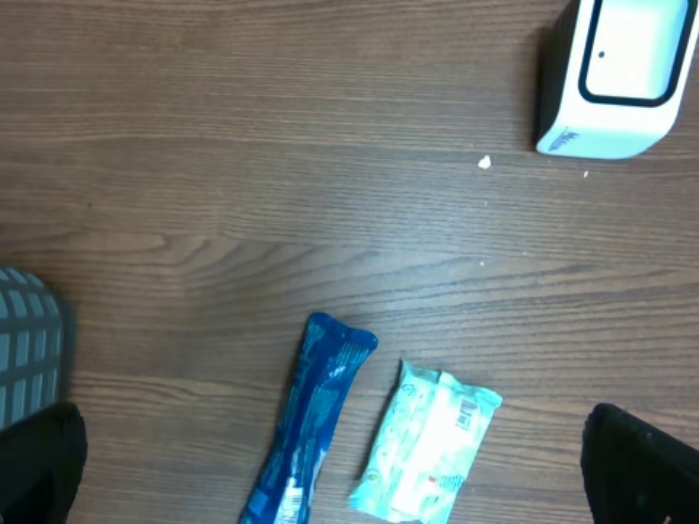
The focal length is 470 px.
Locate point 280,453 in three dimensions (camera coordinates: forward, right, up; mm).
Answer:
(376, -56, -154)

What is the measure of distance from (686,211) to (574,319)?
138 millimetres

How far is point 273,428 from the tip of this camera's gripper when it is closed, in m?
0.331

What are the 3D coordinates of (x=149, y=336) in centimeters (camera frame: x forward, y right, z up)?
(40.4, -17.5, -6.5)

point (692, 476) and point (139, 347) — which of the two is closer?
point (692, 476)

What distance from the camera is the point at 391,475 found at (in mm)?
374

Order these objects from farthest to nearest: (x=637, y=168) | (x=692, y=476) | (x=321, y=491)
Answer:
(x=637, y=168) > (x=321, y=491) > (x=692, y=476)

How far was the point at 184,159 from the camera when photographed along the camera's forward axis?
16.35 inches

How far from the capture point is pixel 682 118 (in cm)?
43.0

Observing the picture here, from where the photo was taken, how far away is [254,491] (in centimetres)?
38.3

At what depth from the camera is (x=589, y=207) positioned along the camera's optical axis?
0.423m

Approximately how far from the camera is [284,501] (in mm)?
364

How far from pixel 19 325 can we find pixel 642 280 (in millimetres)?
486

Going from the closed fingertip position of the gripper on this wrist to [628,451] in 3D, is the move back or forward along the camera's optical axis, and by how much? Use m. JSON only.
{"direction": "back", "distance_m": 0.018}

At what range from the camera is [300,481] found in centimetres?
36.6

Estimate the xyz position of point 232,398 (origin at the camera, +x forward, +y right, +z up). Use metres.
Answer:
(0.403, -0.102, -0.117)

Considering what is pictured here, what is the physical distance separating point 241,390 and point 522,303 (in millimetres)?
254

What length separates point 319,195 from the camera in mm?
417

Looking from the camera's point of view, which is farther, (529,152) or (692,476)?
(529,152)

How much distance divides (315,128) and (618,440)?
1.243ft

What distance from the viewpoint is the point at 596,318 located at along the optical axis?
417 millimetres

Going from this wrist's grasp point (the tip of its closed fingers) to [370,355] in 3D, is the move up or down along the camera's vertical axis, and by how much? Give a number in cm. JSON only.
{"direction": "down", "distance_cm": 4.7}

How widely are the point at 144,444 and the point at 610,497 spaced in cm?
40.2

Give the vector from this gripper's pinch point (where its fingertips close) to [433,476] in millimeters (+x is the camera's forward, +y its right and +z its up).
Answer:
(276, 70, -134)

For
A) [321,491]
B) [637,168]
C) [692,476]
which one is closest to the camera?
[692,476]

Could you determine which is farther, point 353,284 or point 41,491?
point 353,284

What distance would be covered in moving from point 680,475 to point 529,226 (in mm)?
374
